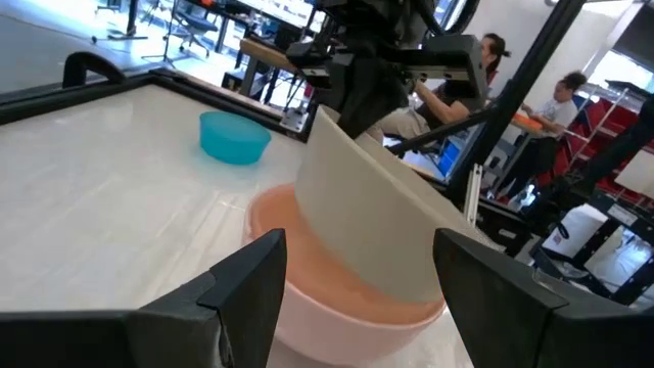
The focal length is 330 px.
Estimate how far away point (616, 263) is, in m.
1.88
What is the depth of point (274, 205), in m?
0.28
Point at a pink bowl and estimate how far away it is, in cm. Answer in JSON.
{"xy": [345, 325], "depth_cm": 20.9}
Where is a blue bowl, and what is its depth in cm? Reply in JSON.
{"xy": [235, 139], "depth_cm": 51.5}
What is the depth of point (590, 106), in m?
2.67
